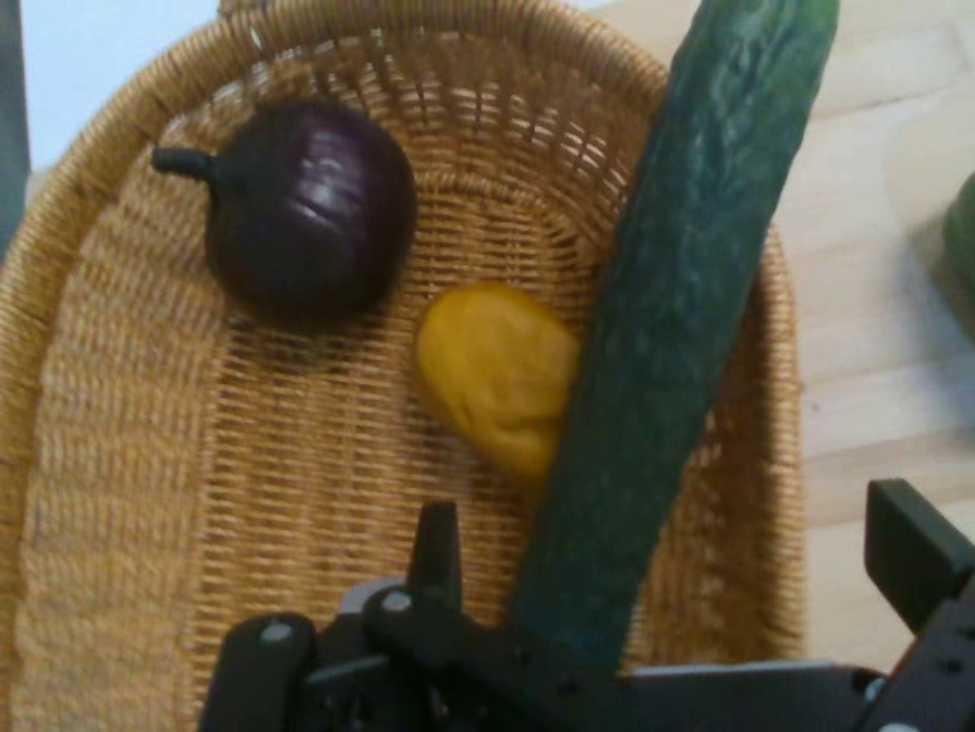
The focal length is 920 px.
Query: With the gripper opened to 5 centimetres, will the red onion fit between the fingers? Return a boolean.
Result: False
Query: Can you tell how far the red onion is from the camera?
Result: The red onion sits about 29.9 centimetres away.
